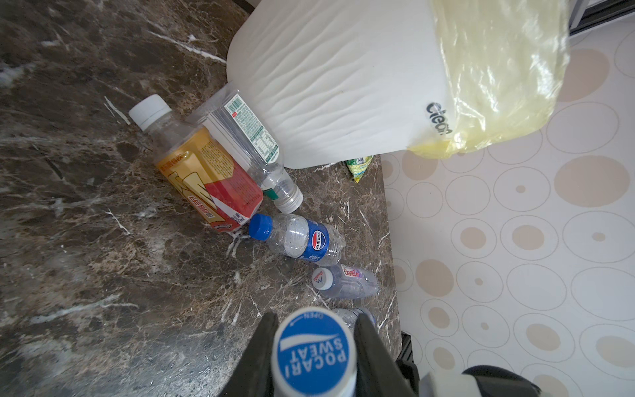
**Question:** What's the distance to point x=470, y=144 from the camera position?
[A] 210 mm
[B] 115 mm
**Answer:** A

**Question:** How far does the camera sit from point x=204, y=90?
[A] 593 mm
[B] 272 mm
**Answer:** B

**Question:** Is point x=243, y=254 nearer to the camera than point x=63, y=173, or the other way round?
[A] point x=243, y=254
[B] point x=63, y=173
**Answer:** B

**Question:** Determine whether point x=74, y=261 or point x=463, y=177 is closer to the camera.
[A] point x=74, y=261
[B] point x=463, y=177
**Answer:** A

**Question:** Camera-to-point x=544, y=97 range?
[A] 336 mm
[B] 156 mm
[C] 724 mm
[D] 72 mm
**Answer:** B

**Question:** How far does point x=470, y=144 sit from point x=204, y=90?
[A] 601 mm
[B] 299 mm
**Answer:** B

